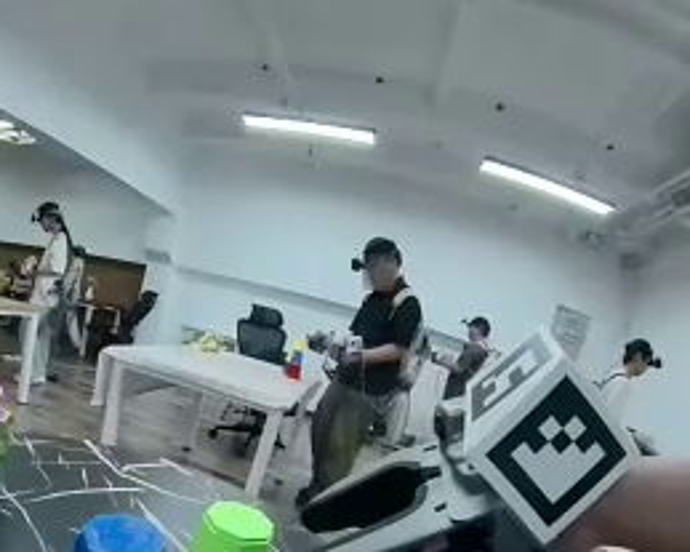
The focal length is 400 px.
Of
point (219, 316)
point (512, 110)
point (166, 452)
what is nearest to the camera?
point (166, 452)

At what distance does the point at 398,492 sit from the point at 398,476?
0.040 feet

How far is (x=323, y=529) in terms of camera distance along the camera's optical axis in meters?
0.254

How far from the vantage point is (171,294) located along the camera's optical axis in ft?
15.771

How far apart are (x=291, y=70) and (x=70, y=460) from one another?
4101 millimetres

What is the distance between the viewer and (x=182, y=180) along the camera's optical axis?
505.3 cm

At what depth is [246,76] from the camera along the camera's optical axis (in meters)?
4.026

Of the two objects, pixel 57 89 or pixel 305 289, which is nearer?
pixel 57 89

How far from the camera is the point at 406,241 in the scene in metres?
4.915

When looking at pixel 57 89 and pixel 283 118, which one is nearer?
pixel 57 89

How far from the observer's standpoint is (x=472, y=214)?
16.336 feet

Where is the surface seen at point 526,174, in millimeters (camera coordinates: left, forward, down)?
(-1596, 3828, -932)

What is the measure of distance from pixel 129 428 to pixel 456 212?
4.157 meters

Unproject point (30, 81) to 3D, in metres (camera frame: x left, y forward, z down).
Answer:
(2.158, 2.538, -1.685)

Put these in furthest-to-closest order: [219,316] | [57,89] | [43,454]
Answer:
[219,316] > [57,89] > [43,454]

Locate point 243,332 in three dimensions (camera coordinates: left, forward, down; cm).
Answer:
(77.6, 312.1, 41.7)

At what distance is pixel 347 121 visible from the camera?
4357 mm

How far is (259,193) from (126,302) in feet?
7.013

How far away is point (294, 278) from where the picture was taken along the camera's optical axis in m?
4.823

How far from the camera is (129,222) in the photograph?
4.690 m

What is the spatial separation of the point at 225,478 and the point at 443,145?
3.873m

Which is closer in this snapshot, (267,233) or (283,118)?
(283,118)

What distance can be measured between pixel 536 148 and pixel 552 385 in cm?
453.0
